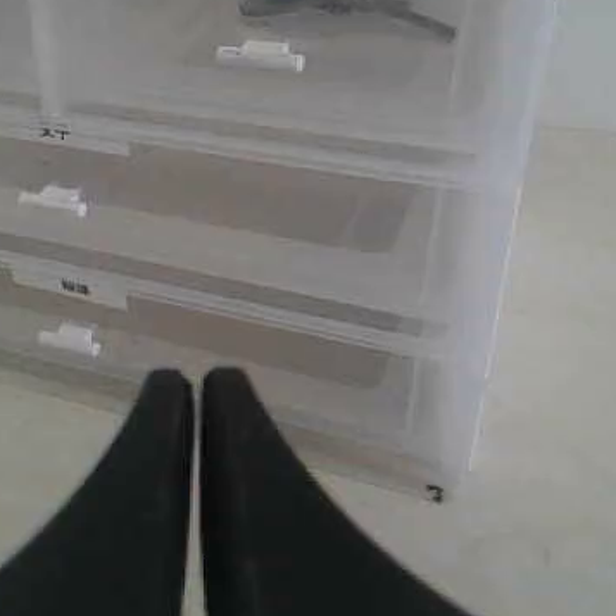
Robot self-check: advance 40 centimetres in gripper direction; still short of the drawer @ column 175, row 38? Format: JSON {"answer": false}
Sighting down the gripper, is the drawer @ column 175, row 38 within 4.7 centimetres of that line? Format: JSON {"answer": true}
